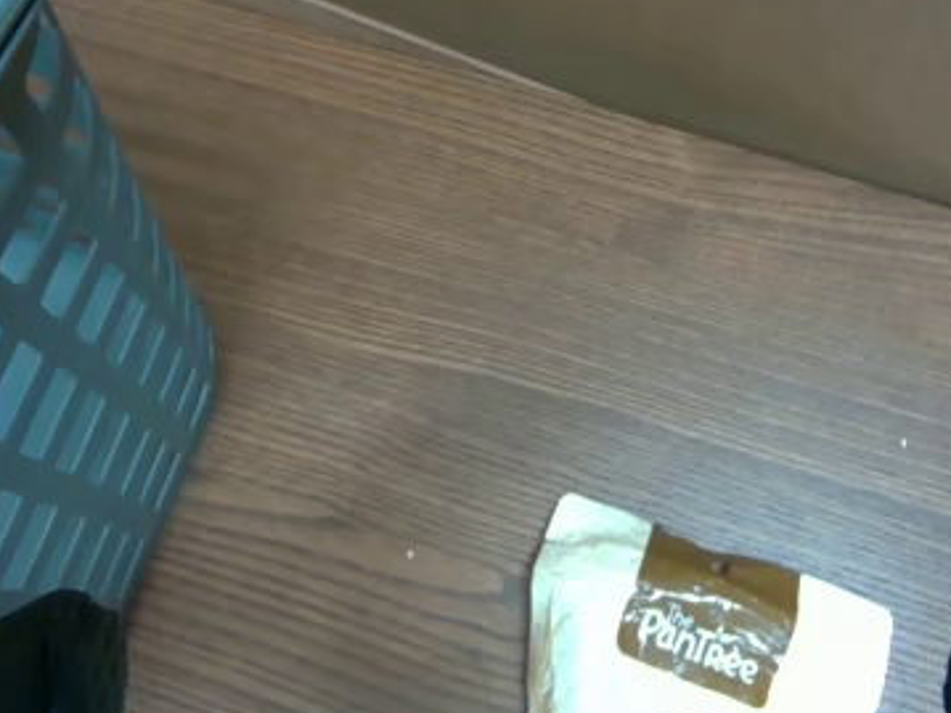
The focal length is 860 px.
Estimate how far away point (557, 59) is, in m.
0.481
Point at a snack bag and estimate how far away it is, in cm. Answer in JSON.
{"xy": [711, 658], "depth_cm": 35.8}
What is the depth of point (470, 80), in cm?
48.4
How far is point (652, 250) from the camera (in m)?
0.448
